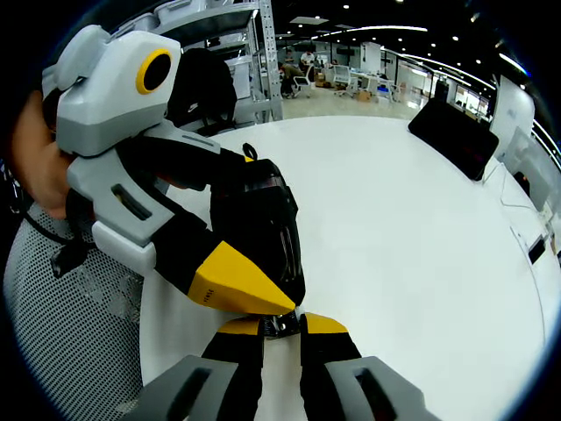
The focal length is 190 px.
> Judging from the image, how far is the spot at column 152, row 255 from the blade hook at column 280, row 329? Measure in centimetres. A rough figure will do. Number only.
9
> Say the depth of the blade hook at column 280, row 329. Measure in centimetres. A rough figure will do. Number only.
11
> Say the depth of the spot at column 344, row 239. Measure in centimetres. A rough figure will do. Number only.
17
